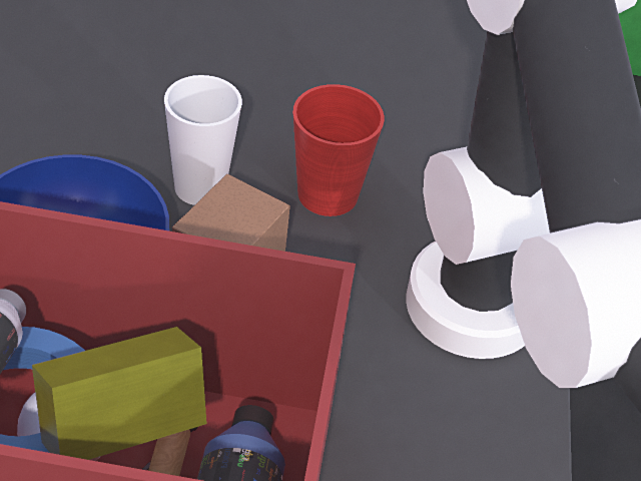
How far into the scene is the cup at (200,141), counting from the camera?
1.097m

which is deeper the point at (307,267) or the point at (109,175)
The point at (109,175)

How much distance separates the camera from the block at (120,394)?
0.842m

Taking 1.9m as the threshold, is the point at (205,172) beyond it from the camera?
No

